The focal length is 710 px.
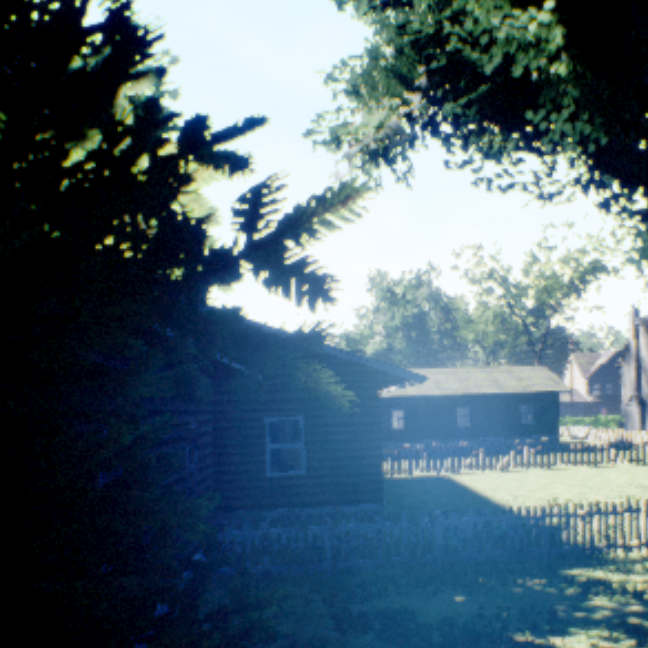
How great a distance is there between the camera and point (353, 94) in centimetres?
4322

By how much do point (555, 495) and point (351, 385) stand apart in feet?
39.2

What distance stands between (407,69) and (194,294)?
3809 centimetres

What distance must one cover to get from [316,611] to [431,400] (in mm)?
40689

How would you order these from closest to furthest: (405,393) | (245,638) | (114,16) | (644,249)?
(114,16)
(245,638)
(644,249)
(405,393)

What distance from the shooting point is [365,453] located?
19283mm

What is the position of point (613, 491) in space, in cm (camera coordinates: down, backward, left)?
(680, -2684, -1171)

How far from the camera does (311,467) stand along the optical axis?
19251 millimetres

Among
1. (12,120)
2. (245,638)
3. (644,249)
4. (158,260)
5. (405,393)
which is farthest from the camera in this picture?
(405,393)

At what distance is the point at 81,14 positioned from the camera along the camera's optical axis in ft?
5.86

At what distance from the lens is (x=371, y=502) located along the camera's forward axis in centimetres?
1912

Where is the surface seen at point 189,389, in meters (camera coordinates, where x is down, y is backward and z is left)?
(0.28, -3.02, 0.53)

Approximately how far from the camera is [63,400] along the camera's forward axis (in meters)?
2.92

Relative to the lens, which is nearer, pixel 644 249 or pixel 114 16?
pixel 114 16

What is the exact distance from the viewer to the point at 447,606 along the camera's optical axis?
41.2ft

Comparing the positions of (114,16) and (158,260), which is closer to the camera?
(114,16)

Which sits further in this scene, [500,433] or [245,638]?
[500,433]

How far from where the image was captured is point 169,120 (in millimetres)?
2876

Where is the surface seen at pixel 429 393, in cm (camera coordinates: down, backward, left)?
(531, -5163, -794)

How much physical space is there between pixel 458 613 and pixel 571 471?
25.5 metres

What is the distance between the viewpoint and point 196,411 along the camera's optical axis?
1419 centimetres

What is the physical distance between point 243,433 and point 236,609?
1516 cm

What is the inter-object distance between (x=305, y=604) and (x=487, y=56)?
21286 mm
